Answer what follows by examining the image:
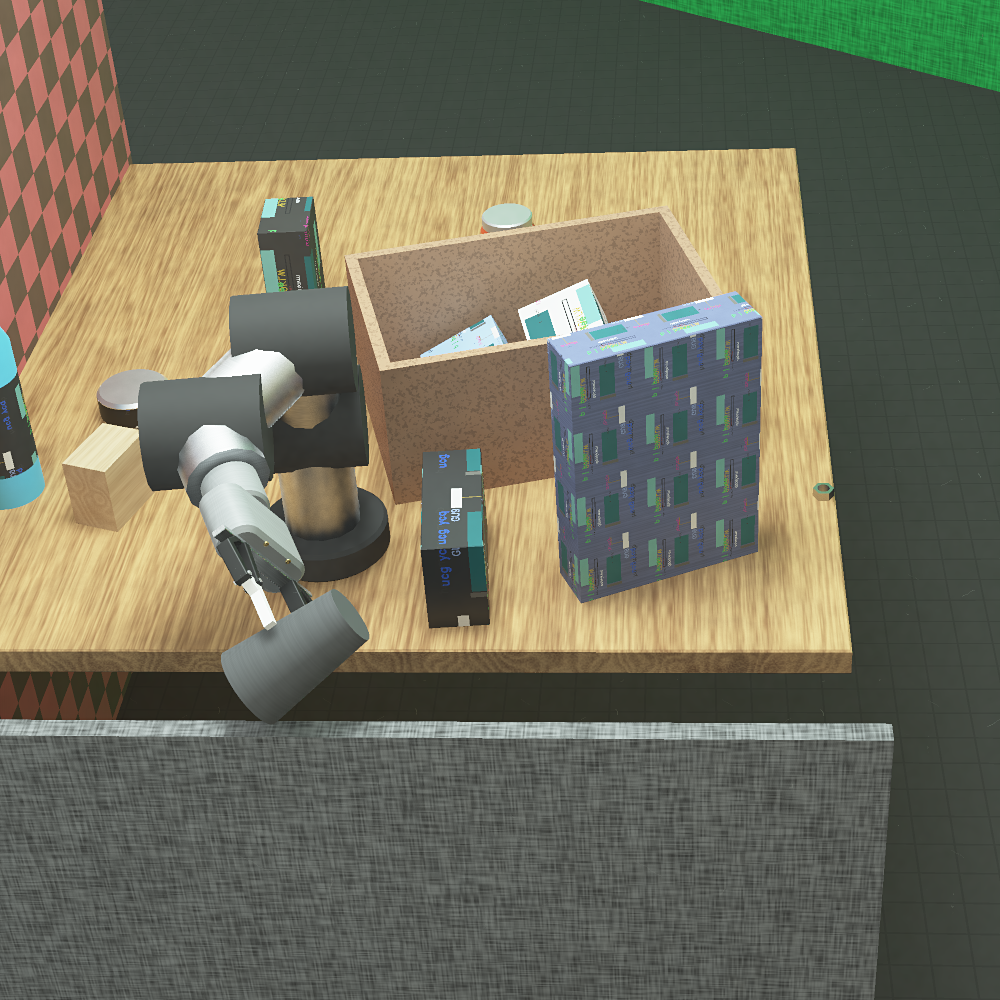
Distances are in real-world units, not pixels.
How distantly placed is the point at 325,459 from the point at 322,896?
435 millimetres

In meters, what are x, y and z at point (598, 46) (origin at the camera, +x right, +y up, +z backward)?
(0.236, 1.085, -4.583)

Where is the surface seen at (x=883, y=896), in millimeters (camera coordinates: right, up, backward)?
(473, -489, -2362)

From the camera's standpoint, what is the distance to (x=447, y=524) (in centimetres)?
186.5

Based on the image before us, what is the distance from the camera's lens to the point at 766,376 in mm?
2229

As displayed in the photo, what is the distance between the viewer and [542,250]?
87.05 inches

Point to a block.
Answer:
(107,478)

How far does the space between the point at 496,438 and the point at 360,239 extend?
0.624 m

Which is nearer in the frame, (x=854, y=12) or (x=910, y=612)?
(x=910, y=612)

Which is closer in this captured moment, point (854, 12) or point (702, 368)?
point (702, 368)

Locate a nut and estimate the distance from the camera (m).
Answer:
[823, 491], 2.036 m

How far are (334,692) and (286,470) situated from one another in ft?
2.881

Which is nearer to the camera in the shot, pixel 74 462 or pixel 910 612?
pixel 74 462

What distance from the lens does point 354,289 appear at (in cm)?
211.5

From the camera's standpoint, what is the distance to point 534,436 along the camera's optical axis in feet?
6.738

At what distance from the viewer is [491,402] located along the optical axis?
201.8 centimetres

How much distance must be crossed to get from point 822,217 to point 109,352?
6.123 ft

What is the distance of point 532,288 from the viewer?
223.7cm

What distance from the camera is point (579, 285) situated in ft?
7.173
